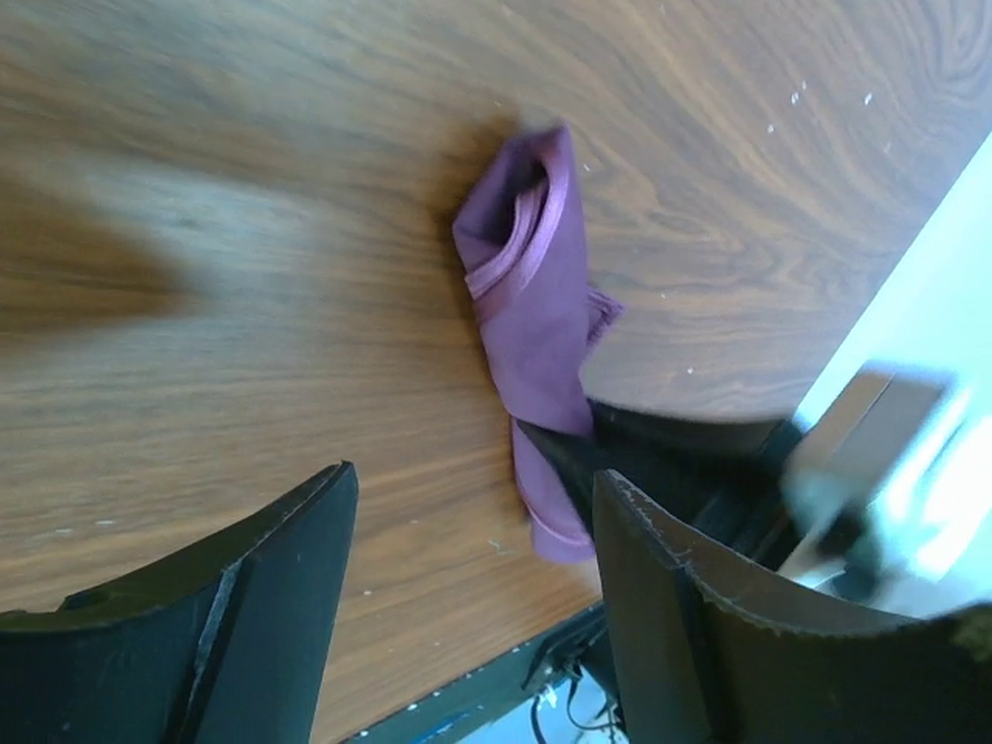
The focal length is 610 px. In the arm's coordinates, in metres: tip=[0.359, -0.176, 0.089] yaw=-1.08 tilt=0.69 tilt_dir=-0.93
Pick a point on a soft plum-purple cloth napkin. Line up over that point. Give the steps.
Soft plum-purple cloth napkin: pixel (543, 316)
Spot straight below the gripper: (324, 326)
Offset right in the picture ≈ 0.071 m
Offset up in the picture ≈ -0.014 m
Picture right, in the arm's axes = (cos(yaw), sin(yaw)) = (cos(-1.08), sin(-1.08)) = (0.471, -0.882)
Picture up, in the arm's axes = (-sin(yaw), cos(yaw)) = (0.882, 0.471)
Move = offset right × picture right + offset up × picture up = 0.071 × (0.471, -0.882) + (-0.014) × (0.882, 0.471) = (0.021, -0.069) m
Target = tip + move = (0.359, -0.176) + (0.021, -0.069) = (0.380, -0.245) m
Length of the move = √(0.021² + (-0.069)²) = 0.072 m
Lined up to begin with (within 0.02 m)? 0.072 ≥ 0.02, so no
